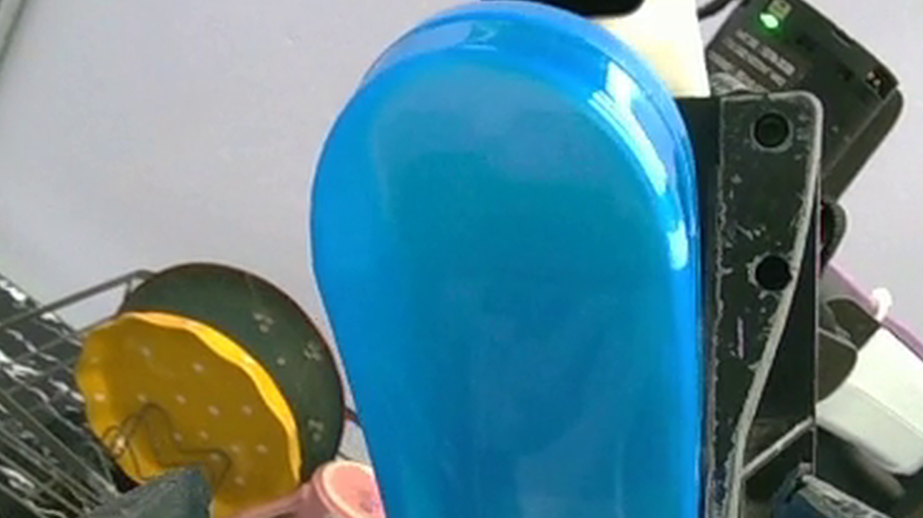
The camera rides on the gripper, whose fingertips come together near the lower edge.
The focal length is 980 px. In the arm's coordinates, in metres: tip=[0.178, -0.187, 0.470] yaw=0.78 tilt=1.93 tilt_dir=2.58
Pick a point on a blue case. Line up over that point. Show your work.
Blue case: at (509, 216)
Where the gripper would land: (486, 496)
Offset right in the image ≈ -0.021 m, ignoring height (the point only appears right of the landing spot because of the viewpoint)
Offset up in the image ≈ -0.002 m
Image right, in the arm's axes = (cos(yaw), sin(yaw)) = (cos(0.78), sin(0.78)) = (0.711, 0.703)
Image up, in the arm's axes = (-sin(yaw), cos(yaw)) = (-0.703, 0.711)
Move = offset right × image right + offset up × image up = -0.021 × (0.711, 0.703) + (-0.002) × (-0.703, 0.711) = (-0.014, -0.016) m
New position = tip + move = (0.178, -0.187) + (-0.014, -0.016) = (0.164, -0.203) m
Distance to move = √((-0.014)² + (-0.016)²) = 0.021 m
Already lined up (within 0.02 m)? 0.021 ≥ 0.02, so no
